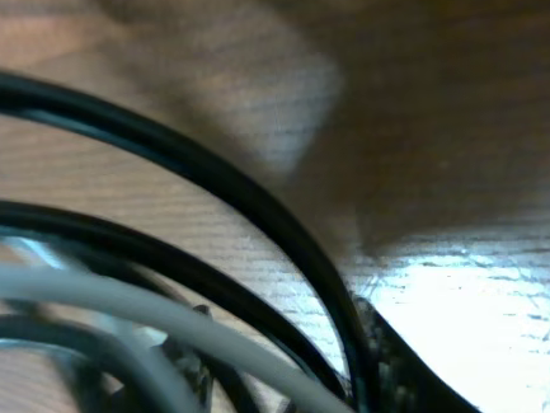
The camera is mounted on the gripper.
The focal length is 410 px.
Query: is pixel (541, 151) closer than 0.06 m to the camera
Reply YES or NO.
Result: NO.
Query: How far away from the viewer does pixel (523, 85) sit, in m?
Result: 0.081 m.
